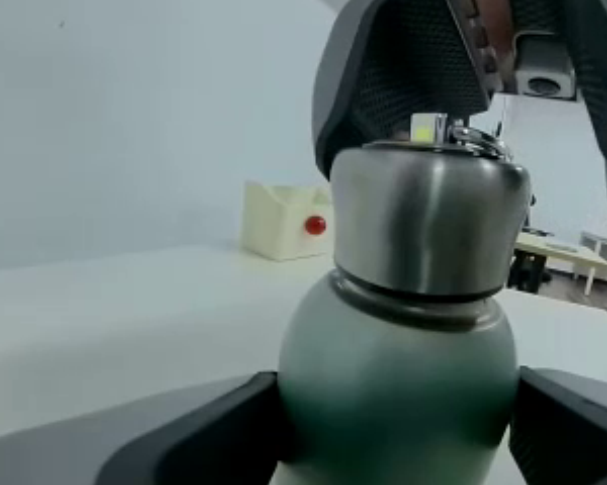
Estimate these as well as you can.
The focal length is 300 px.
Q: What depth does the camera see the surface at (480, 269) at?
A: 74 mm.
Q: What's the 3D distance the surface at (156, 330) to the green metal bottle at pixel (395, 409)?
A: 225 mm.
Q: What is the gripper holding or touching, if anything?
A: A green bottle with a silver lid
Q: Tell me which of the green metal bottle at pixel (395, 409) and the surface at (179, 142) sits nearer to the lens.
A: The green metal bottle at pixel (395, 409).
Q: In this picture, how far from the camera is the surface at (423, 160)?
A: 70 mm.
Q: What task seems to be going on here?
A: The gripper seems to be picking up or moving a bottle over a white table.
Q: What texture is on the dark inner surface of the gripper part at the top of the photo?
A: A fine bumpy, grid-like texture
